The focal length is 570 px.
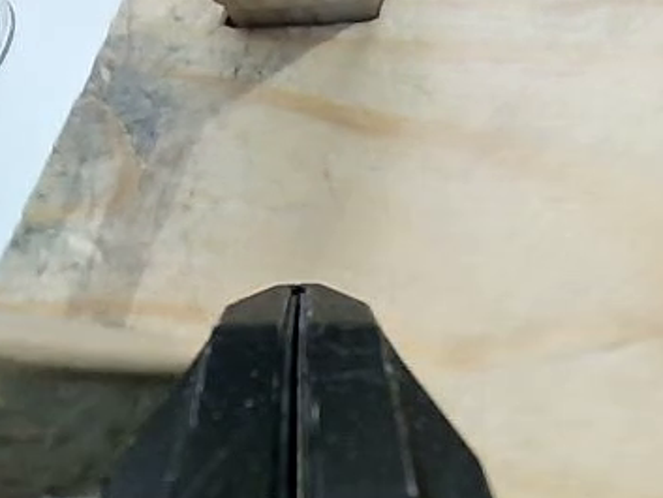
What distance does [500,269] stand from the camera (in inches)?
4.26

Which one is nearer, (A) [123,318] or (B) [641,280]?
(B) [641,280]

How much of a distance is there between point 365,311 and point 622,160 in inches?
2.37

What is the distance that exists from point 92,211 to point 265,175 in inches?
1.92

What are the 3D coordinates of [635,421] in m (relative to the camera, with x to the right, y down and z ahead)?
(0.047, 0.027, 0.091)

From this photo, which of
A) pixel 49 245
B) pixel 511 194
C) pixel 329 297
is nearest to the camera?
pixel 329 297

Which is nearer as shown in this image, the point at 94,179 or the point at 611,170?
the point at 611,170

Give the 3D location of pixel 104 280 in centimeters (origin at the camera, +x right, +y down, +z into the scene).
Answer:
(-5.5, 0.8, 13.3)

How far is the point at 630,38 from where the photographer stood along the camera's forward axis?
0.392 ft

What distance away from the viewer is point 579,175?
11.1 centimetres

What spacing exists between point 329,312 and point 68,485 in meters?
0.042

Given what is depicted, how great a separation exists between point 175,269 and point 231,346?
62 mm

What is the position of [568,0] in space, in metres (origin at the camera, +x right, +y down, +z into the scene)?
(0.050, -0.053, 0.128)

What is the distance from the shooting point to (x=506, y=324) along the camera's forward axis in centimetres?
10.4

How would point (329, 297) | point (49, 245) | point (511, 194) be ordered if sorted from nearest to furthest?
point (329, 297) → point (511, 194) → point (49, 245)

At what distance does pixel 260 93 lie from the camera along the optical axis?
0.144 meters

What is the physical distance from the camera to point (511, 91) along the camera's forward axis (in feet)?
0.403

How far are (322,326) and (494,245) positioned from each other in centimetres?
4.8

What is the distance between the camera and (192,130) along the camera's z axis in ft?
0.478

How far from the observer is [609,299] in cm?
10.0

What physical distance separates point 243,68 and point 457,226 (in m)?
0.074

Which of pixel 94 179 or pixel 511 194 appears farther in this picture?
pixel 94 179

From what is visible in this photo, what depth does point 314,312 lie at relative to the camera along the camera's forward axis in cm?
8.1
